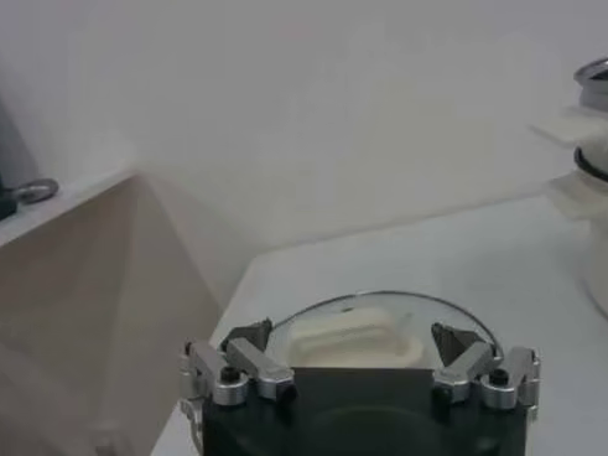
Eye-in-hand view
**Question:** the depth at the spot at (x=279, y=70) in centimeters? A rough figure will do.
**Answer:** I'd say 64 centimeters.

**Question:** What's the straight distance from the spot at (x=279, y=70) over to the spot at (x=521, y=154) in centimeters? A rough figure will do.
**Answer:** Somewhere around 41 centimeters.

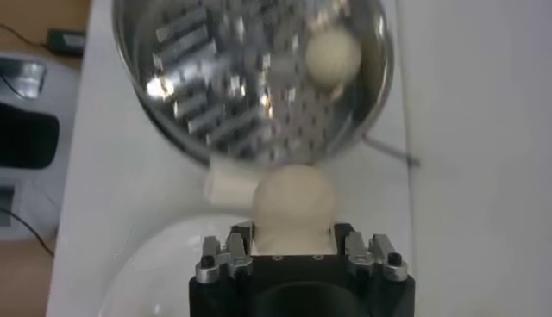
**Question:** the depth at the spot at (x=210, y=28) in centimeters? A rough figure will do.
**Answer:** I'd say 35 centimeters.

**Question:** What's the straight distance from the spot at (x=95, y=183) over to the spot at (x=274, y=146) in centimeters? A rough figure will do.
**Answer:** Somewhere around 28 centimeters.

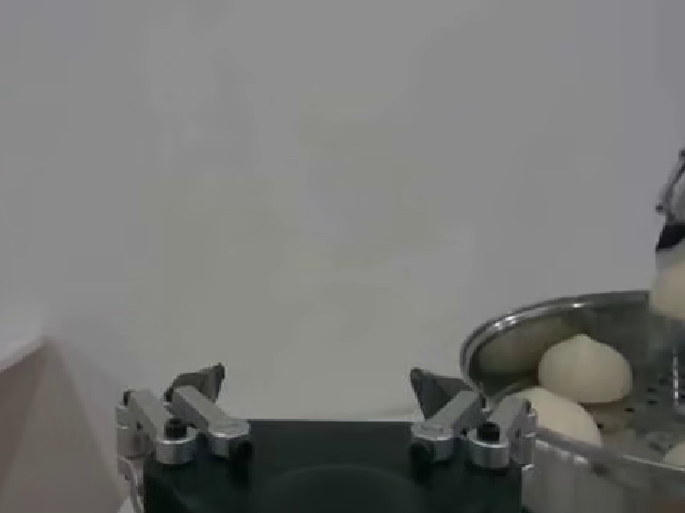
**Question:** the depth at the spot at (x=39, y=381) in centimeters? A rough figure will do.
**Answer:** I'd say 74 centimeters.

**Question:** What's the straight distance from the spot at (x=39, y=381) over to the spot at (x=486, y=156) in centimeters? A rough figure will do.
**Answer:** Somewhere around 79 centimeters.

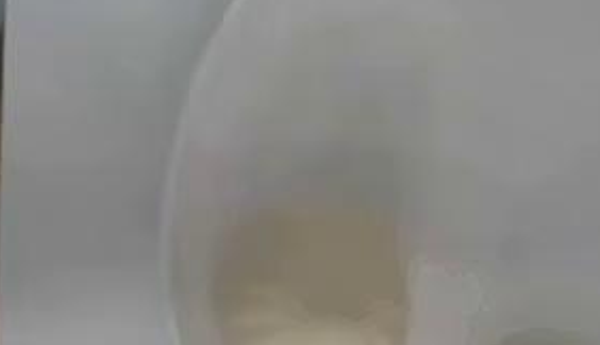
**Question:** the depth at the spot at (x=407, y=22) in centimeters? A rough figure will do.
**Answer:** I'd say 29 centimeters.

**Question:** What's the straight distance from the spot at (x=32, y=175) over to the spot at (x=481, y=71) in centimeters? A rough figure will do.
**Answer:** Somewhere around 19 centimeters.

